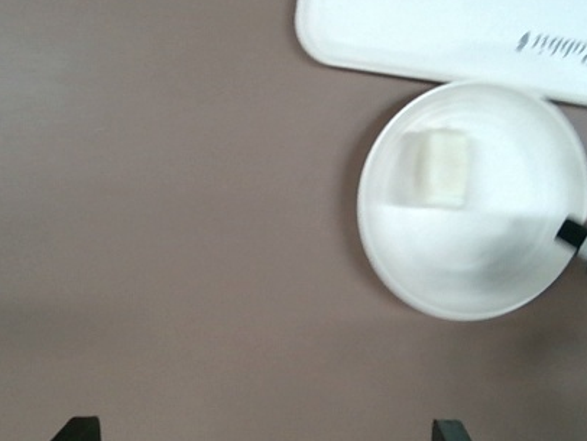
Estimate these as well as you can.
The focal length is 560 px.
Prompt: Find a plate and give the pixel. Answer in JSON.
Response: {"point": [513, 249]}

